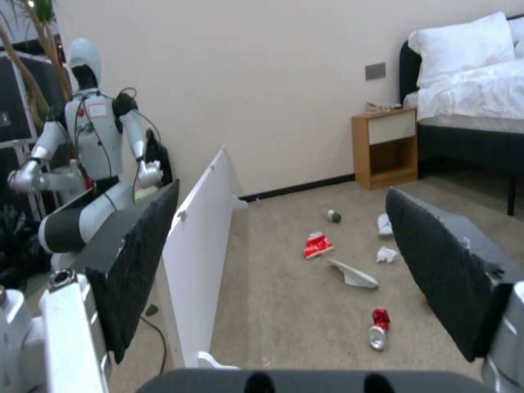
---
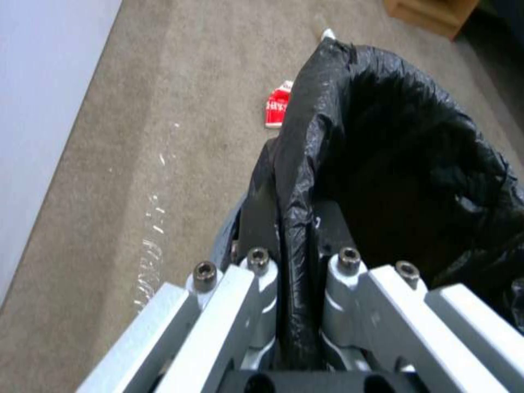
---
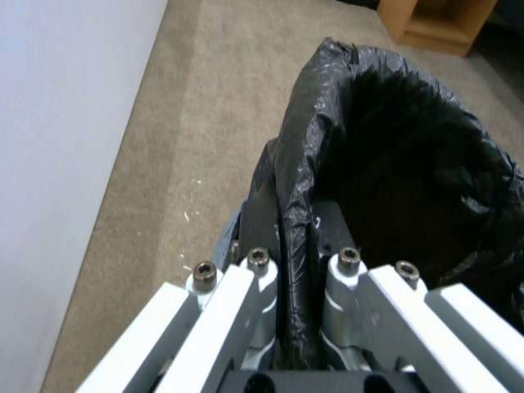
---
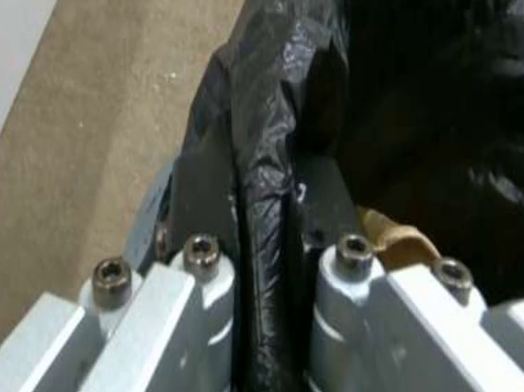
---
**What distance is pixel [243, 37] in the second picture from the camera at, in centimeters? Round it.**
about 90 cm

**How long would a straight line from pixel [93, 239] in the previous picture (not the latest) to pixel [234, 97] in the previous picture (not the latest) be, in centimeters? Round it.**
about 53 cm

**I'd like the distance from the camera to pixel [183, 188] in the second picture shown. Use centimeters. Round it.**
about 60 cm

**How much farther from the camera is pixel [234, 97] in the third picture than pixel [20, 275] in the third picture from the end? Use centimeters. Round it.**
45 cm

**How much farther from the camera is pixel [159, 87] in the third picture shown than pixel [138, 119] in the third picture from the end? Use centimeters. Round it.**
21 cm

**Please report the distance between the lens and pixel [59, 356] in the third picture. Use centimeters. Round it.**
about 45 cm

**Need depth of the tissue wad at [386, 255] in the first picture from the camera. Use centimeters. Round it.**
about 125 cm

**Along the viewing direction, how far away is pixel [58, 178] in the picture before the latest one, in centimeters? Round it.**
about 44 cm

